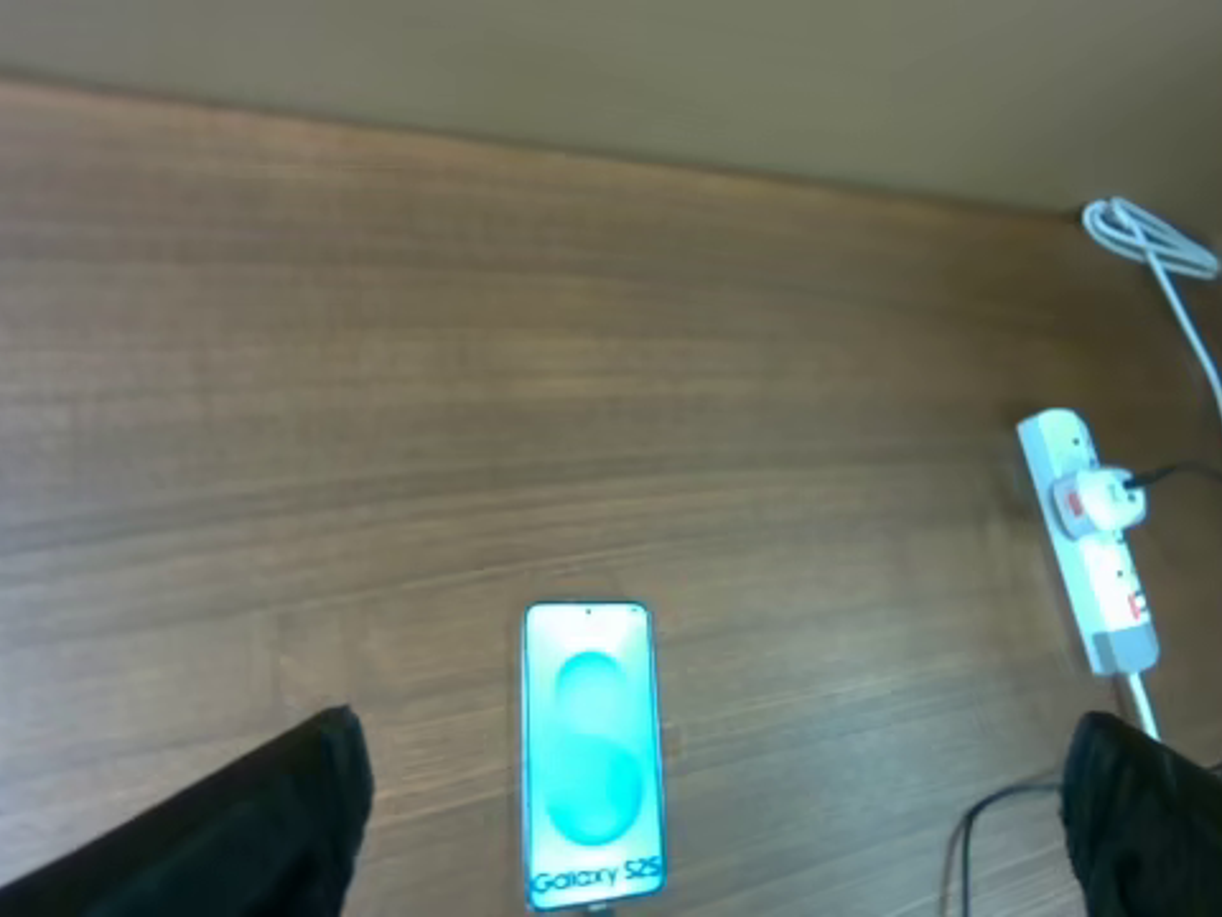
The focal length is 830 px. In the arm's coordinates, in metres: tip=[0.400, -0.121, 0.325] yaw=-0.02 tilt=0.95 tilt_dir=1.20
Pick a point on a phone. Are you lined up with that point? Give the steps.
Phone: pixel (594, 788)
Going straight down, the gripper lands at: (394, 800)
Offset right in the picture: about 0.094 m
Offset up in the picture: about 0.009 m
Picture right, in the arm's axes = (cos(yaw), sin(yaw)) = (cos(-0.02), sin(-0.02)) = (1.000, -0.020)
Picture up, in the arm's axes = (-sin(yaw), cos(yaw)) = (0.020, 1.000)
Move = offset right * picture right + offset up * picture up = 0.094 * (1.000, -0.020) + 0.009 * (0.020, 1.000) = (0.094, 0.007) m
New position = tip + move = (0.400, -0.121) + (0.094, 0.007) = (0.494, -0.114) m
Distance to move = sqrt(0.094^2 + 0.007^2) = 0.094 m
Lined up (within 0.02 m)? 0.094 >= 0.02, so no
